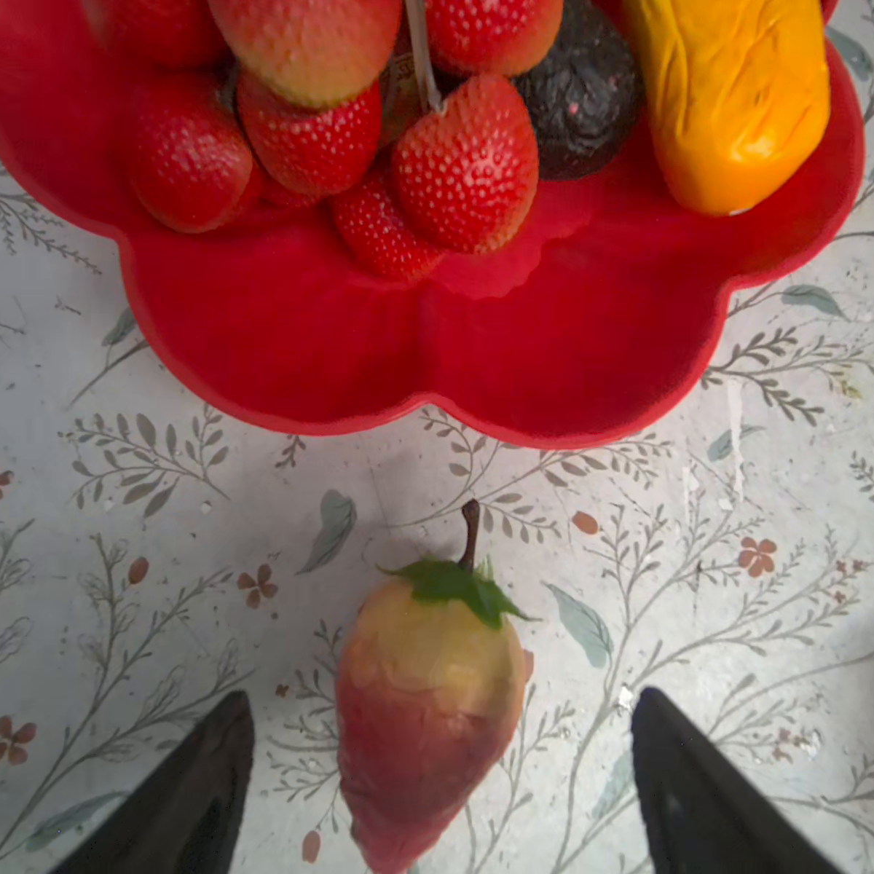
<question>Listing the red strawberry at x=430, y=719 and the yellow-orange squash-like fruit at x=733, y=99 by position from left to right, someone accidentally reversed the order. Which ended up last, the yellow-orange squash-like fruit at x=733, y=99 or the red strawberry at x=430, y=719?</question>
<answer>the red strawberry</answer>
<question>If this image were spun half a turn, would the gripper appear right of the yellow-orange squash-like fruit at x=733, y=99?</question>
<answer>yes</answer>
